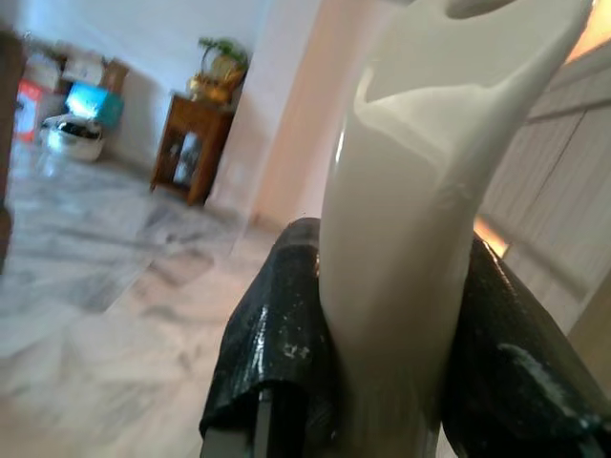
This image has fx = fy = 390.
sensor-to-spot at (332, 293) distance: 5.8cm
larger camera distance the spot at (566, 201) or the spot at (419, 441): The spot at (566, 201)
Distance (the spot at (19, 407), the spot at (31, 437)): 9.8cm
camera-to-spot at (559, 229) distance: 82.1cm
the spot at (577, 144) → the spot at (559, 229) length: 21.2cm
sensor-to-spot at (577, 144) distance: 87.3cm
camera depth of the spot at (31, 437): 87.4cm
